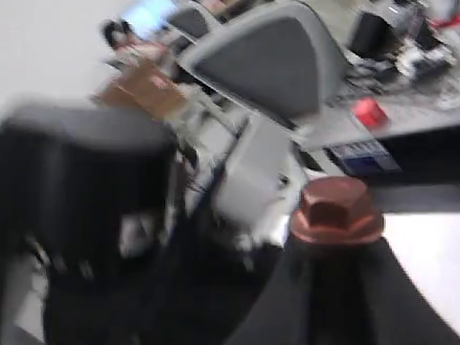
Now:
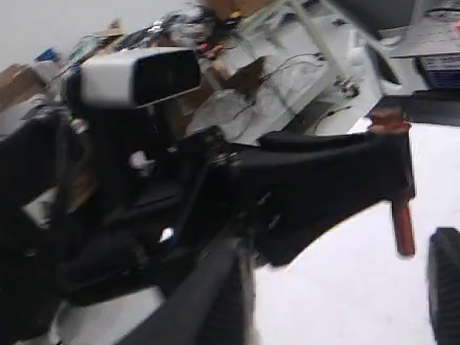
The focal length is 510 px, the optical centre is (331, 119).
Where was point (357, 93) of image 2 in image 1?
[287, 183]
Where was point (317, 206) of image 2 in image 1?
moved
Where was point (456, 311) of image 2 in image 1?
on the gripper
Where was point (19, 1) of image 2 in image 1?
out of view
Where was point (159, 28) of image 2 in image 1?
hidden
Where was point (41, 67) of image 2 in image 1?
out of view
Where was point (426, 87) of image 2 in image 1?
[343, 174]
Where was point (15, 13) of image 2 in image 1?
out of view
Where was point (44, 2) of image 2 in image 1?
out of view
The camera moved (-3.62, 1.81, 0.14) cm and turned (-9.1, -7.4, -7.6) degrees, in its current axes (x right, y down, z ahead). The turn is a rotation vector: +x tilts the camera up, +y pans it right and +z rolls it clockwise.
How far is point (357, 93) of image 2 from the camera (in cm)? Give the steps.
In image 1: (287, 183)
Lens distortion: small
With the camera's turn undone = (287, 183) rotated by (9.1, 7.4, 7.6) degrees = (350, 100)
Parallax in x = 350 - 357 = -7 px, too small to triangulate
Depth by eye ≈ 268.4 cm
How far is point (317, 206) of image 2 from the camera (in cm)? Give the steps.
In image 1: it moved, so can't triangulate
Depth by eye ≈ 24.4 cm
